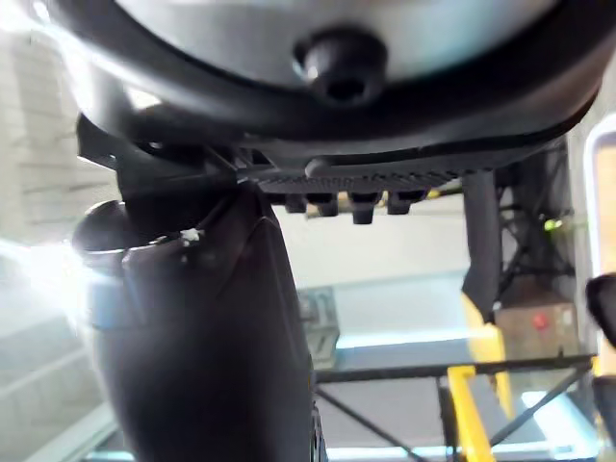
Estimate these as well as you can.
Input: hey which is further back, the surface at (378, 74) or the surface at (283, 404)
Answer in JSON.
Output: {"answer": "surface at (283, 404)"}
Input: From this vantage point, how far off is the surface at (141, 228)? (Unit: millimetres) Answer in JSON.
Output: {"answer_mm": 61}
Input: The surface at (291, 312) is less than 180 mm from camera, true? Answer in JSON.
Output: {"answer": true}
